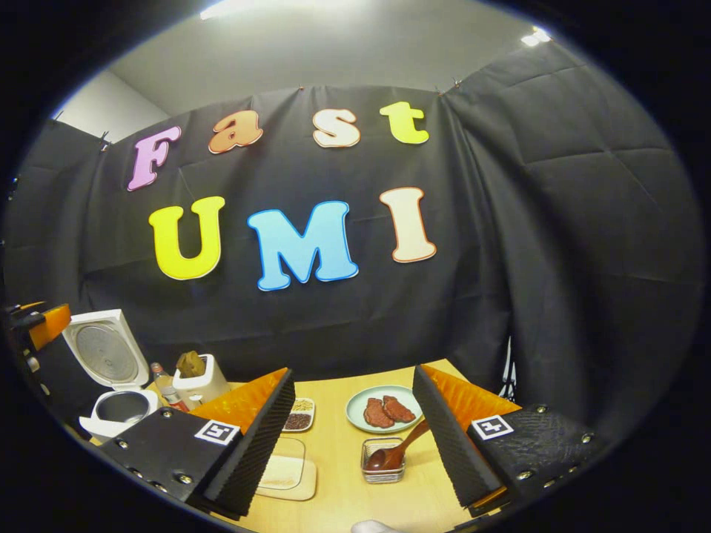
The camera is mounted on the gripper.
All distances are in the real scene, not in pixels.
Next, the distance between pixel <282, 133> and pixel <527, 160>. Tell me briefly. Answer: Just about 941 mm.
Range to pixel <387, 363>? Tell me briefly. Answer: Around 831 mm.
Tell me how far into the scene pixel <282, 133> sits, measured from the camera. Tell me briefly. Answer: Estimated at 797 mm.
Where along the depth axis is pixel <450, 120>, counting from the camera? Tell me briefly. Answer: 916 mm, roughly.
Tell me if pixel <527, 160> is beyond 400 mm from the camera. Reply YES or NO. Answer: YES.
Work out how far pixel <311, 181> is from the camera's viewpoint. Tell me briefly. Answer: It's 814 mm away.
